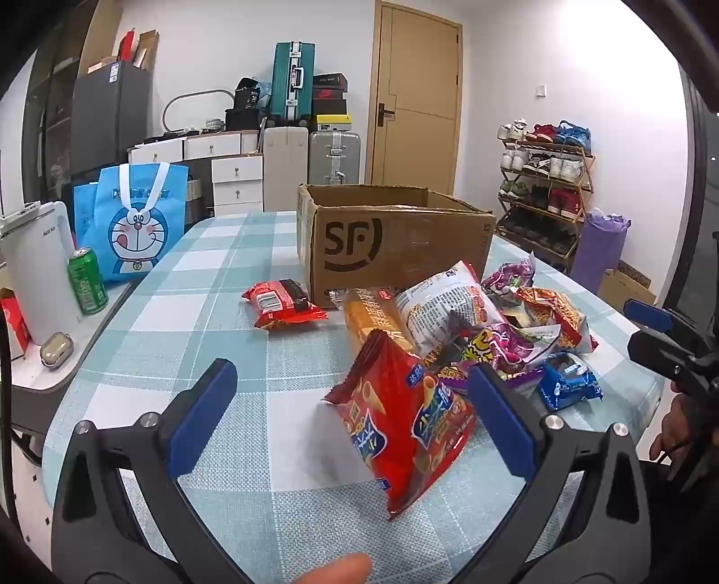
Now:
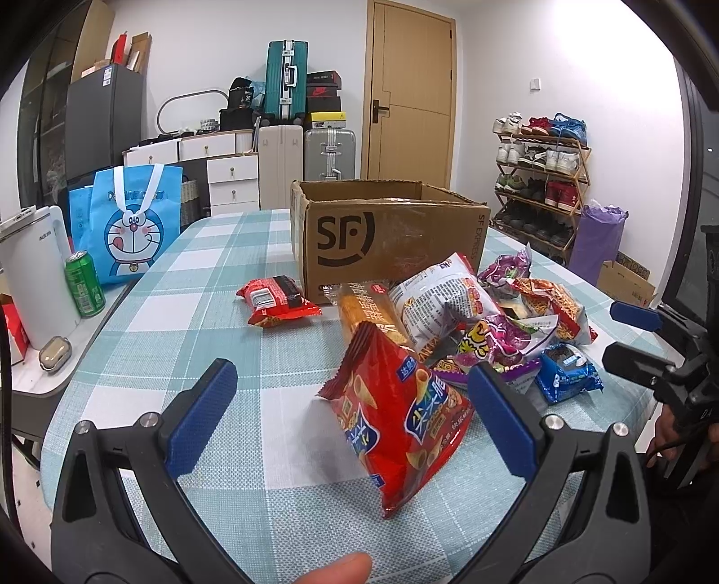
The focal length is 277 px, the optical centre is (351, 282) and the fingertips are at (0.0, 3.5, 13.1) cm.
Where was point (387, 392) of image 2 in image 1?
[396, 398]
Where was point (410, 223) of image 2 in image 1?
[417, 230]
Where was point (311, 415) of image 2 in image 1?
[317, 419]
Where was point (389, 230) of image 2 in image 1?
[396, 236]
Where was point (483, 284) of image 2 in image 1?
[487, 291]
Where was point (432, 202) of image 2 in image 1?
[439, 210]
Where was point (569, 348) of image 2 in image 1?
[570, 357]
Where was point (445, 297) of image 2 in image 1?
[451, 304]
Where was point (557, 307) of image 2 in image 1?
[559, 316]
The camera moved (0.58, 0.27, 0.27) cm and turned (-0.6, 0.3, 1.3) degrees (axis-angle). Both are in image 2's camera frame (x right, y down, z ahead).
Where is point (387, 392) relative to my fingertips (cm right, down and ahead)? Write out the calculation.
Same point in image 1: (396, 398)
Lens distortion: too large to triangulate
Depth ~ 12.9 cm
Right of the camera ~ 1.8 cm
Down from the camera ~ 5.4 cm
From the fingertips = (right, down, depth) - fingertips = (1.8, 5.4, 12.9) - (0.0, 3.5, 13.1) = (1.8, 1.9, -0.2) cm
Would the fingertips close on that exact spot? no
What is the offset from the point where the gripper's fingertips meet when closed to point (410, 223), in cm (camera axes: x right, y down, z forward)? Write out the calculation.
Same point in image 1: (417, 230)
Lens distortion: small
Without the rotation = (417, 230) rotated by (0.6, -0.3, -1.3) degrees = (414, 226)
Shift in x = 414 - 410 = 4 px, too small to triangulate
Depth ~ 30.3 cm
Right of the camera ~ 6.7 cm
Down from the camera ~ -6.7 cm
From the fingertips = (right, down, depth) - fingertips = (6.7, -6.7, 30.3) - (0.0, 3.5, 13.1) = (6.7, -10.2, 17.2) cm
Would the fingertips close on that exact spot? no
